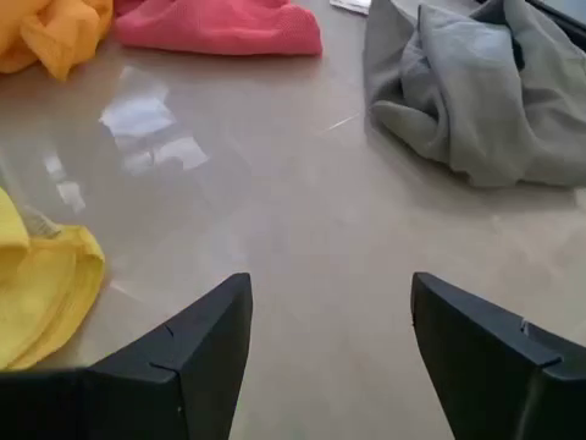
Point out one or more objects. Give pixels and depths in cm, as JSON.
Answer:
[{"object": "grey towel", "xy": [499, 99], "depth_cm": 22.7}]

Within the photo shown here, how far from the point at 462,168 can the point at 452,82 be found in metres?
0.051

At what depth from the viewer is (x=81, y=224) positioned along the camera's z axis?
216mm

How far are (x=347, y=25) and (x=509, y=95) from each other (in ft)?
0.589

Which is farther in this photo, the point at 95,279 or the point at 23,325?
the point at 95,279

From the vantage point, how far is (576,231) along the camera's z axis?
0.760 ft

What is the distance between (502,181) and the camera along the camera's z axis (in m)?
0.229

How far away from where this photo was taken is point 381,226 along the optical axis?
227 millimetres

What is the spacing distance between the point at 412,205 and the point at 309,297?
0.087m

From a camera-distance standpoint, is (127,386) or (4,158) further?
(4,158)

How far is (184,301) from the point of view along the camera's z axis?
0.194m

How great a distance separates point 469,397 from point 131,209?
0.648ft

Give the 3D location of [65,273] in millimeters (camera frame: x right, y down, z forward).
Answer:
(-108, 25, 189)

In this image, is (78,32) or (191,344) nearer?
(191,344)

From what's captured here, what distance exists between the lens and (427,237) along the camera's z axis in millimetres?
224

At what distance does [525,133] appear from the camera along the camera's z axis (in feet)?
0.728

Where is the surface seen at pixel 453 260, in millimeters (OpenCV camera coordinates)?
(88, 22, 215)

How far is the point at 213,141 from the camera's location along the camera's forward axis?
0.259 metres
